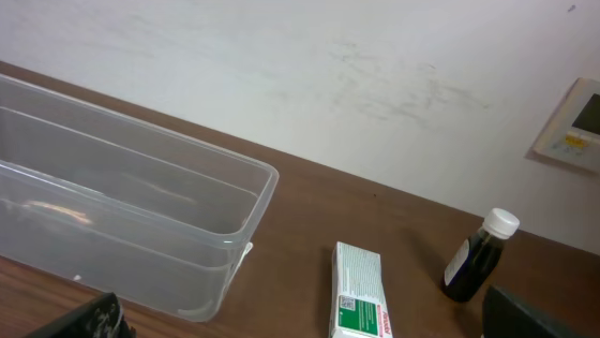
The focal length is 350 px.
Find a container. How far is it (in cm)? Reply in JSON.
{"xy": [116, 203], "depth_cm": 23.7}
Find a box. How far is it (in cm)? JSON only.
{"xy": [361, 335], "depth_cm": 28.7}
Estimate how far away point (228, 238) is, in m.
0.239
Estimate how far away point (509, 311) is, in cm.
7.8
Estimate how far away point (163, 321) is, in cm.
27.9
